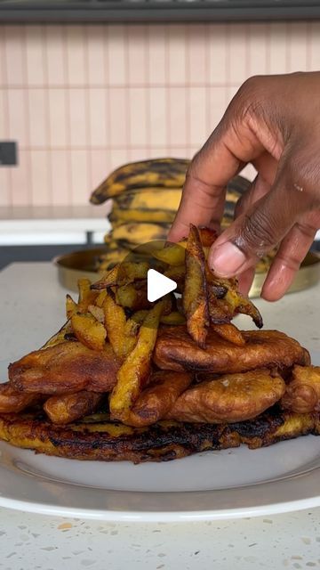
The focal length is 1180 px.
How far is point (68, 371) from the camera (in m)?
0.813
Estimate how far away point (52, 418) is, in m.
0.804
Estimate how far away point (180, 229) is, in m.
1.083
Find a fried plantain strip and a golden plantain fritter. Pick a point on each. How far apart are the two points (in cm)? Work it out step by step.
Fried plantain strip: pixel (137, 364), depth ≈ 80.4 cm
Golden plantain fritter: pixel (227, 352), depth ≈ 81.5 cm
Gap across the image ≈ 6.3 cm
Depth gap = 81.5 − 80.4 = 1.1 cm
Total distance = √(gap across the image² + depth gap²) = √(6.3² + 1.1²) = 6.4 cm
